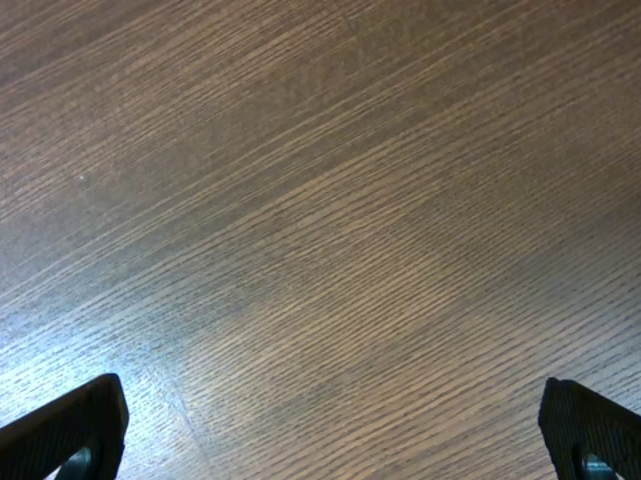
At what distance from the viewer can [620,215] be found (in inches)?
7.82

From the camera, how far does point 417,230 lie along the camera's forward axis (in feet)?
0.691

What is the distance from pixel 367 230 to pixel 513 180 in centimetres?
7.5

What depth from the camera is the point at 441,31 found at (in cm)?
21.4

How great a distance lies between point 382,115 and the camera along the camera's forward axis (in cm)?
21.6

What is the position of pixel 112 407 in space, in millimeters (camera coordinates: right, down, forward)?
(-43, 35, 91)

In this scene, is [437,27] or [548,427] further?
[437,27]

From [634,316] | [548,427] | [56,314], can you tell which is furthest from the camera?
[56,314]

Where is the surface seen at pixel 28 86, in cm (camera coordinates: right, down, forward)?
(-15.7, -8.3, 24.0)

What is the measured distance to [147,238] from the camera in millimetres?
228

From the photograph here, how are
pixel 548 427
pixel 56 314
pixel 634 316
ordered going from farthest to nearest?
1. pixel 56 314
2. pixel 634 316
3. pixel 548 427

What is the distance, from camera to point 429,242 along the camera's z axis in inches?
8.25

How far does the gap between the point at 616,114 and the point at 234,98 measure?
0.624 ft

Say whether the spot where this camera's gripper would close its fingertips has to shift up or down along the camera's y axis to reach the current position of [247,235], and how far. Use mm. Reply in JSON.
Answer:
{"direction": "up", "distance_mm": 37}

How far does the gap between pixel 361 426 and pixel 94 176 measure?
0.187 meters

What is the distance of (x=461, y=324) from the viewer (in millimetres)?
206

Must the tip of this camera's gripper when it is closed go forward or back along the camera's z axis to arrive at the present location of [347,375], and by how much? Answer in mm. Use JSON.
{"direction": "forward", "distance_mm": 117}

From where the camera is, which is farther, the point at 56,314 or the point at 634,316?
the point at 56,314

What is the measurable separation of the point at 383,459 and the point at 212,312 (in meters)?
0.110

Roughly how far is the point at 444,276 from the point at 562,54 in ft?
0.411

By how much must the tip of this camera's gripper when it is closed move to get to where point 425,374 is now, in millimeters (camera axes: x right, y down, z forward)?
(46, 30, 112)

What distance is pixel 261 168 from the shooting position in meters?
0.222

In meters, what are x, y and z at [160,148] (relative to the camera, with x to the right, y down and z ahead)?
(-0.082, -0.048, 0.229)

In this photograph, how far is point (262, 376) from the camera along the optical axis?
217 mm

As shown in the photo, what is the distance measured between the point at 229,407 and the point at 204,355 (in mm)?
28

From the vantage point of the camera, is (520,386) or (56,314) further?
(56,314)

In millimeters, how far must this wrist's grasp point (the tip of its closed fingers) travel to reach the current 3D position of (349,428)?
129
